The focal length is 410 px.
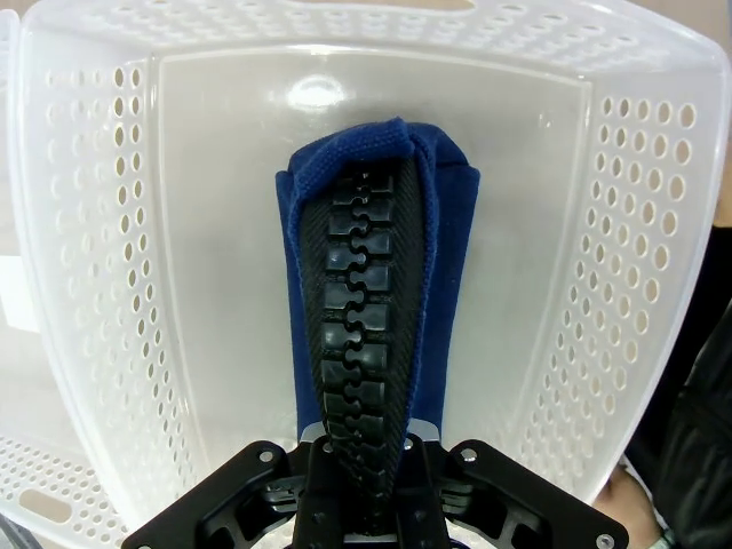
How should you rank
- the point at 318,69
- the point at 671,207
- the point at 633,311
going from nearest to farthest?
the point at 671,207 → the point at 633,311 → the point at 318,69

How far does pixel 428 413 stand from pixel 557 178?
0.376 feet

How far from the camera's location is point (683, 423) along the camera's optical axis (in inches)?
10.73

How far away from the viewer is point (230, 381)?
212 mm

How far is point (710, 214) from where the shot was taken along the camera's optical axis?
93 mm

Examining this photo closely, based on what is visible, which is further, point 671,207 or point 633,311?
point 633,311

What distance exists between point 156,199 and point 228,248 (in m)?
0.042

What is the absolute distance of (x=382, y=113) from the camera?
6.21 inches

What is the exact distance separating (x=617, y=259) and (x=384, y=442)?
0.112m

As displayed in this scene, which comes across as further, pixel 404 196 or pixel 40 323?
pixel 40 323

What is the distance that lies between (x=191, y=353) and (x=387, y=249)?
0.543 ft

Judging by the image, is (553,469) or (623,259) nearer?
(623,259)

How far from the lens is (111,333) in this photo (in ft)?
0.481

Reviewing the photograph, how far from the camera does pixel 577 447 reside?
15.5cm

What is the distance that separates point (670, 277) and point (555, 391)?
8.5cm

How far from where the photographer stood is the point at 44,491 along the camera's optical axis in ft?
0.670

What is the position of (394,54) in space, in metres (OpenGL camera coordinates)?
(0.011, 0.091, -0.148)

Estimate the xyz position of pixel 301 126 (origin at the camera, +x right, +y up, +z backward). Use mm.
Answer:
(-27, 64, -160)

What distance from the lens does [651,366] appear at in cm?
11.8

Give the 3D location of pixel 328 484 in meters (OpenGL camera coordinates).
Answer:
(-0.009, -0.046, -0.087)

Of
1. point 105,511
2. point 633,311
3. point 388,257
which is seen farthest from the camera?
point 105,511

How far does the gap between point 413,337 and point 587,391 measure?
0.367 feet

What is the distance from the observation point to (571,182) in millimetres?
165
